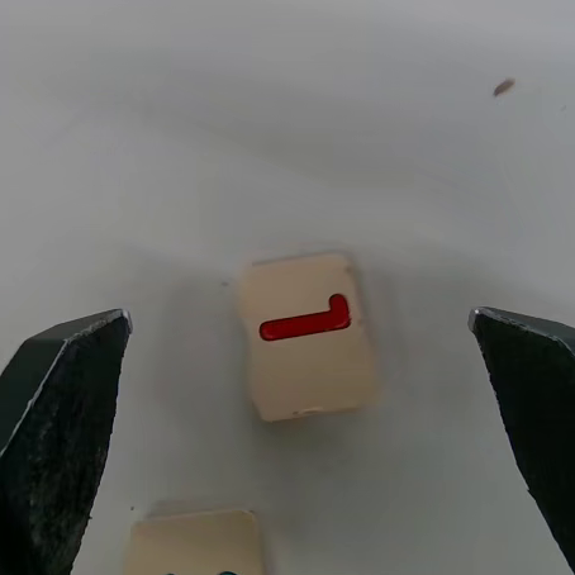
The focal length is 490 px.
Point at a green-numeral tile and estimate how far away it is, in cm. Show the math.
Position in the image: (193, 557)
Endpoints: (126, 555), (265, 555)
Apparent span = 265 - 126 = 139 px
Physical span: about 2.9 cm
Depth = focal length * physical span / apparent span = 490 * 2.9 / 139 = 10.2 cm
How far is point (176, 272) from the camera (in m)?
0.124
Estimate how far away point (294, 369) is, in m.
0.112
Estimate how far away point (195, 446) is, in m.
0.109
